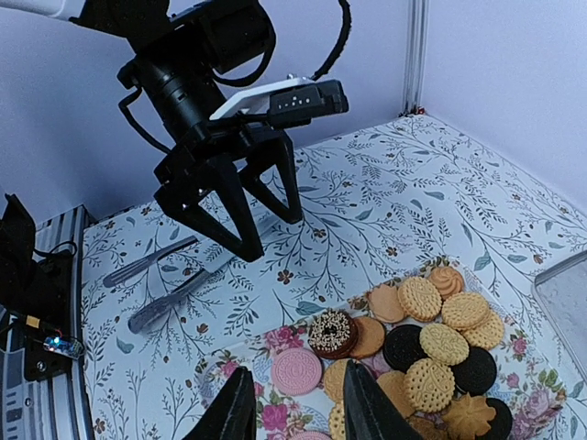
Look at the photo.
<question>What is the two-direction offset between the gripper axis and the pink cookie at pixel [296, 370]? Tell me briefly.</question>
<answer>Move 0.1 centimetres to the right and 13.7 centimetres down.</answer>
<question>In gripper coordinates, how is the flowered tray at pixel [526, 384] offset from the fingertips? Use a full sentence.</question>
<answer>That's 21.6 centimetres to the right, 14.1 centimetres down and 5.8 centimetres forward.</answer>
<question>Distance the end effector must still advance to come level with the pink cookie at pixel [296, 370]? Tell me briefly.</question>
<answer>Roughly 10.6 centimetres ahead of the tips.</answer>
